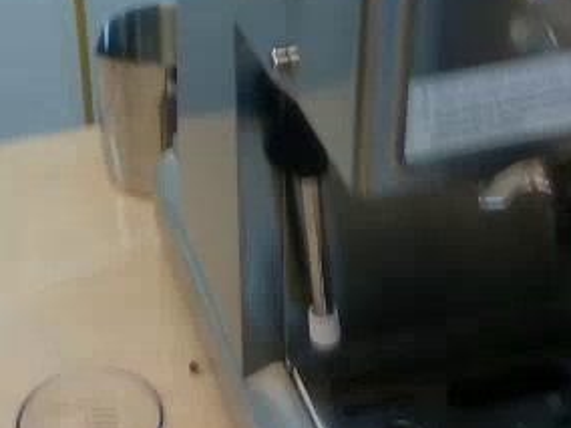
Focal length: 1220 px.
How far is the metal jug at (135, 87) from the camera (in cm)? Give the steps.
True size ≈ 10.7 cm
Endpoints: (135, 7), (135, 193)
Size in the image = 193 - 7 = 186 px
Depth = focal length × true size / size in the image = 1220 × 10.7 / 186 = 70.2 cm
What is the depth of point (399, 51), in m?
0.305
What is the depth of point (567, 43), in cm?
31.8
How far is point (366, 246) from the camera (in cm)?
48.3
